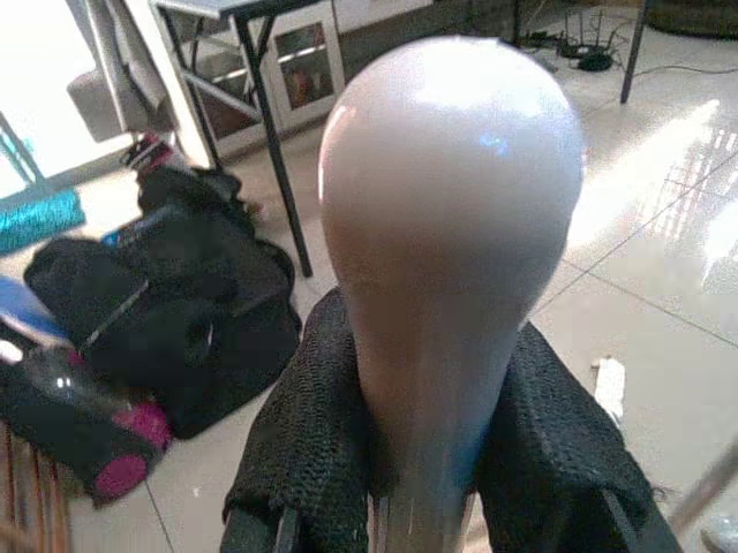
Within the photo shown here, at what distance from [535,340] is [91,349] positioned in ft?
2.92

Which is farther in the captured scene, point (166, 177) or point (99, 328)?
point (166, 177)

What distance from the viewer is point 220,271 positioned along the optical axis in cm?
93.0

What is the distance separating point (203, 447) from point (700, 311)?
1.08 meters

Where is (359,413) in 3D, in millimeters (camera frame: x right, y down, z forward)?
(-2, 19, 65)

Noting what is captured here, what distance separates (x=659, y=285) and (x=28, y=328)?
128.7cm

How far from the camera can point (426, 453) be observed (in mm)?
65

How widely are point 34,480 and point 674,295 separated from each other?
1365 millimetres

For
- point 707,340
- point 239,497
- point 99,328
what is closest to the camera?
point 239,497

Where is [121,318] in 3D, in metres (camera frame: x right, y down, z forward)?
(-0.429, 0.070, 0.803)

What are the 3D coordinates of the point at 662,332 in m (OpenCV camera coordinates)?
(0.609, 0.116, 0.995)

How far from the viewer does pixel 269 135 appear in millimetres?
1027

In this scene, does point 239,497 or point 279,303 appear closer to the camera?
point 239,497

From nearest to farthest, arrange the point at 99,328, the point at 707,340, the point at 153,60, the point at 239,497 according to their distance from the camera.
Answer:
1. the point at 239,497
2. the point at 99,328
3. the point at 707,340
4. the point at 153,60

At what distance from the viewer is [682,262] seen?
1.14 m

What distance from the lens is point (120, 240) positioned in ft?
3.57

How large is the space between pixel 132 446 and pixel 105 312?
250 mm

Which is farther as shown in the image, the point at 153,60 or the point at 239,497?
the point at 153,60

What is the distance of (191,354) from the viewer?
2.685ft

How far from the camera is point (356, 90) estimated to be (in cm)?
5.8

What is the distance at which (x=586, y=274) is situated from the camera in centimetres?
114.9

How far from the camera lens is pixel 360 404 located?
0.07 meters

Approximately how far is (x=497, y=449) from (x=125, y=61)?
2.06 metres
